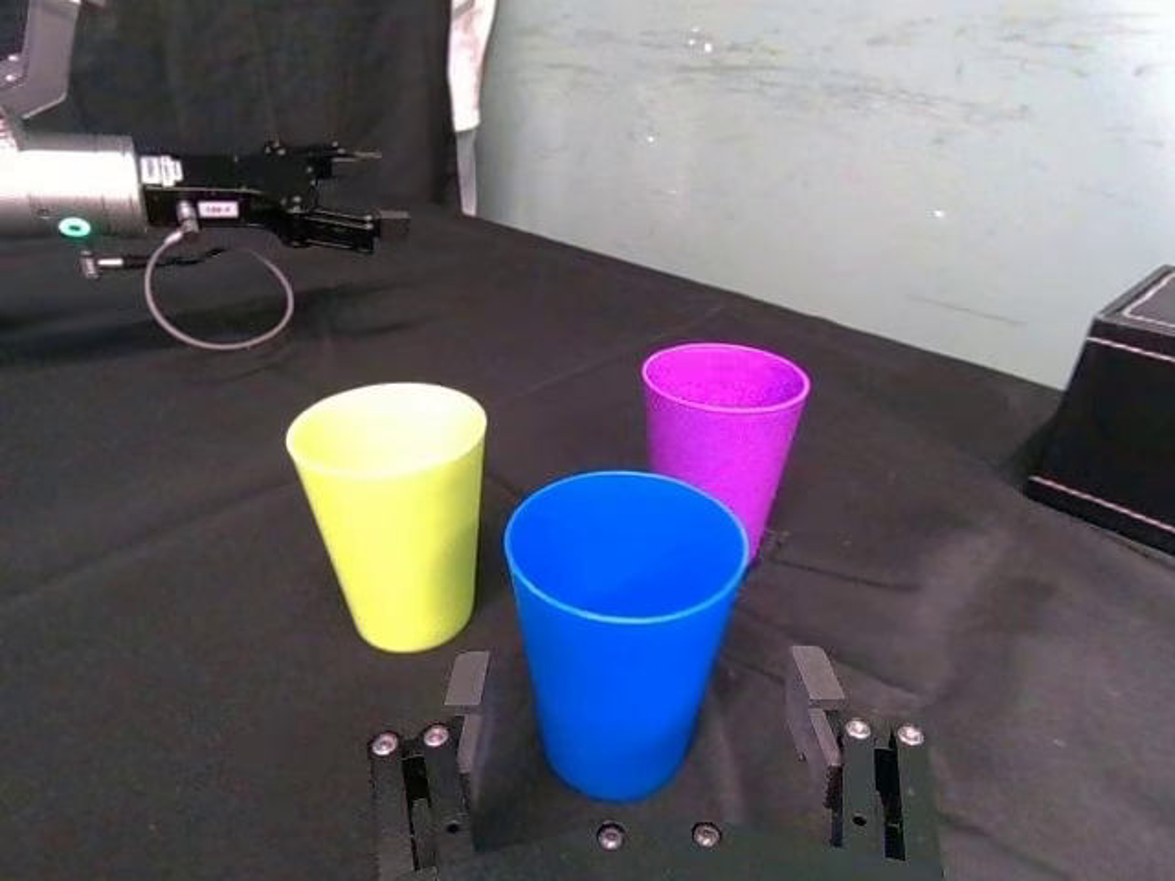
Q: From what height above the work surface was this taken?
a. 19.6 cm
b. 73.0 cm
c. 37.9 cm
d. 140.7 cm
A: a
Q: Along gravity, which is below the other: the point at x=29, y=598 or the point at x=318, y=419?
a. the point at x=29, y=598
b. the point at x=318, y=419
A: a
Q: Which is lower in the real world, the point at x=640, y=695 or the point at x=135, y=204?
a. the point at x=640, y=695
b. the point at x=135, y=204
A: a
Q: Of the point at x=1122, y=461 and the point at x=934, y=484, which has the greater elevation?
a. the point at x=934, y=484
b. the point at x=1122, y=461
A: b
